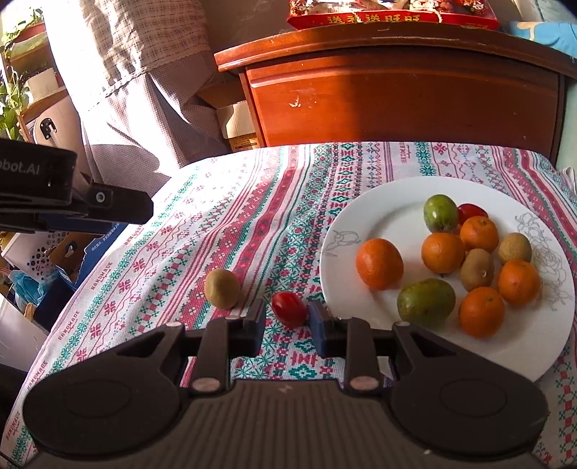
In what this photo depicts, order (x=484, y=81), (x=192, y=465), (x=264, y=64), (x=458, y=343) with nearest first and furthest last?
(x=192, y=465)
(x=458, y=343)
(x=484, y=81)
(x=264, y=64)

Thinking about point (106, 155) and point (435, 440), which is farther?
point (106, 155)

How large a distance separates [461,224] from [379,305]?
9.6 centimetres

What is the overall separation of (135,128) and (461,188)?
58.0cm

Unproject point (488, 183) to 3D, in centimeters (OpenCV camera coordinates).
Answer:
(22.0, -6.4, 22.4)

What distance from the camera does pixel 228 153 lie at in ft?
1.895

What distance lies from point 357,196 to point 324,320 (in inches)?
6.79

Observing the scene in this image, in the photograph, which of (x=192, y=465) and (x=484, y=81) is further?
(x=484, y=81)

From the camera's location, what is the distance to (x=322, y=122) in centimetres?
32.9

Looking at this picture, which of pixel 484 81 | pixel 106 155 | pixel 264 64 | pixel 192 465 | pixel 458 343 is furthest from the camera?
pixel 106 155

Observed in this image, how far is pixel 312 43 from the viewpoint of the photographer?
0.806 ft

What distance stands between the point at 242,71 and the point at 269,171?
154 mm

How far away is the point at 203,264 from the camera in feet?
0.769

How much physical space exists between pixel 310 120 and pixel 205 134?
284 mm

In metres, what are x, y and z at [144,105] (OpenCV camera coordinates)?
(-0.282, -0.276, 0.434)

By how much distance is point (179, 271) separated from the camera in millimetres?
232

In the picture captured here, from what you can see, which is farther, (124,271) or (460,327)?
(124,271)

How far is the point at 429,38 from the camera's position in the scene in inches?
7.60

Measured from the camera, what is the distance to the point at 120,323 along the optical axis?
198 millimetres

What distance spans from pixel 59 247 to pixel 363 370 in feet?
1.977

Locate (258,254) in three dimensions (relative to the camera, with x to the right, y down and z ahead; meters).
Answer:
(-0.022, 0.010, 0.224)

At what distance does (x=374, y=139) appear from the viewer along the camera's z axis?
0.320 meters

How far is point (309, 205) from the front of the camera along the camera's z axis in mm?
261
